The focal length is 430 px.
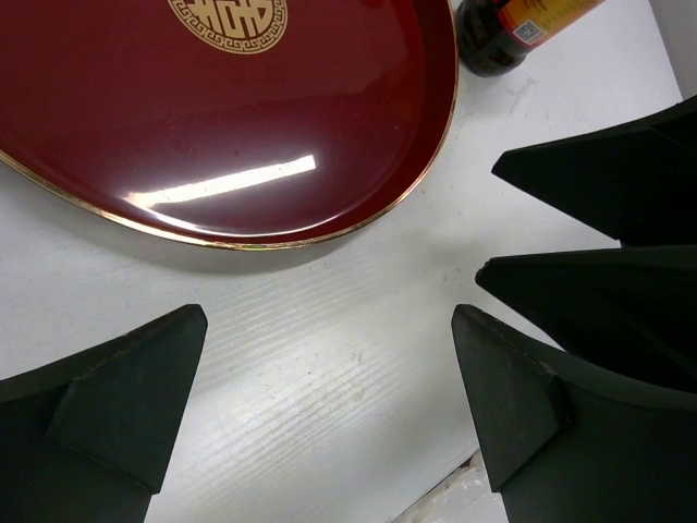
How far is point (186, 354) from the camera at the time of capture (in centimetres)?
13.6

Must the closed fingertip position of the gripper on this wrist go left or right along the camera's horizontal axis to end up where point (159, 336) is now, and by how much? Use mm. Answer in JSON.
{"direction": "left", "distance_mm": 45}

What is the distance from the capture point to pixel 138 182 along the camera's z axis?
0.202m

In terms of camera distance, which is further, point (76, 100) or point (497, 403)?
point (76, 100)

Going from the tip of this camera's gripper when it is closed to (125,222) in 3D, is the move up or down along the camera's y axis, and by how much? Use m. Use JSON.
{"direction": "up", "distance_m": 0.035}

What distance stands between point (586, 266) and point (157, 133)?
0.197 metres

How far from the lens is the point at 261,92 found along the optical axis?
240 millimetres

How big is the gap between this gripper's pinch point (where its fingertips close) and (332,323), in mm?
97

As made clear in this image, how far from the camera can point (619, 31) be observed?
45.7 centimetres

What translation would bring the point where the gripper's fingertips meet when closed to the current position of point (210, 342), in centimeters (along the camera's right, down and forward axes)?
(-6.0, 2.1, 6.2)

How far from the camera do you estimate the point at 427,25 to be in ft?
0.990

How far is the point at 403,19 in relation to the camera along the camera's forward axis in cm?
30.1

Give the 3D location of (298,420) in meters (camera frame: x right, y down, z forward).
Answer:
(-0.022, 0.082, 0.228)

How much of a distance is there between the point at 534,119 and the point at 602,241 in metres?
0.127

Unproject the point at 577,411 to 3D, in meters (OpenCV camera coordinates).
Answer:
(0.040, 0.024, 0.071)

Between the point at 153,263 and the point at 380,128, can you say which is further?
the point at 380,128

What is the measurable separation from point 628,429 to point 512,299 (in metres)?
0.098

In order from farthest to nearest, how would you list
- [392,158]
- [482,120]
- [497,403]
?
[482,120], [392,158], [497,403]

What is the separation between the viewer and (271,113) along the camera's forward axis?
24.1cm

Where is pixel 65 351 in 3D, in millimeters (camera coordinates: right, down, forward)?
(-119, 36, 183)

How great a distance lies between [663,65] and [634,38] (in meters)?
0.061

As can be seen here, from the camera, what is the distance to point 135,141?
0.670ft

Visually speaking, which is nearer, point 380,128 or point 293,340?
point 293,340

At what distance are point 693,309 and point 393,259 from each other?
0.162 m

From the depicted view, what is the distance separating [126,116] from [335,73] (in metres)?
0.128

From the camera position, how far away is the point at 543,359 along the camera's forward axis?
0.301ft

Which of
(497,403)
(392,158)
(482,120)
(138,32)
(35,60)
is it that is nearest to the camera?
(497,403)
